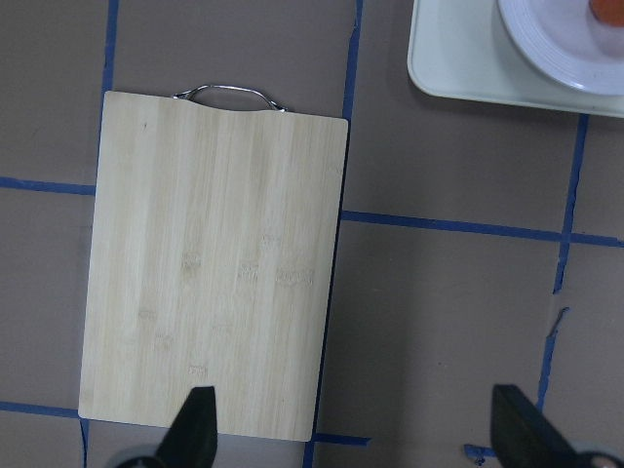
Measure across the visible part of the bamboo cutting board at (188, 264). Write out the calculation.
True size ≈ 24.2 cm
Edge pixels: (90, 253), (329, 280)
Apparent size = √((329 - 90)² + (280 - 253)²) = 241 px
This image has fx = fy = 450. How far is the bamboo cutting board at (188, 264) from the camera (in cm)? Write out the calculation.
Distance from the camera = focal length × true size / apparent size = 450 × 24.2 / 241 = 45.2 cm
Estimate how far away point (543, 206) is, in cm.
46.7
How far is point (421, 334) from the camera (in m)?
0.48
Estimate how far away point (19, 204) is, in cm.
46.1
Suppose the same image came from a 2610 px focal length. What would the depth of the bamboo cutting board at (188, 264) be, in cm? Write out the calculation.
Distance from the camera = focal length × true size / apparent size = 2610 × 24.2 / 241 = 262.1 cm
